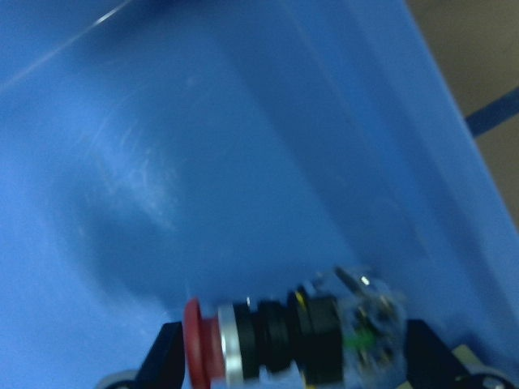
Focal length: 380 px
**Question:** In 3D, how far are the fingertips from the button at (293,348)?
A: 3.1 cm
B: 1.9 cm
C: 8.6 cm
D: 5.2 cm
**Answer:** A

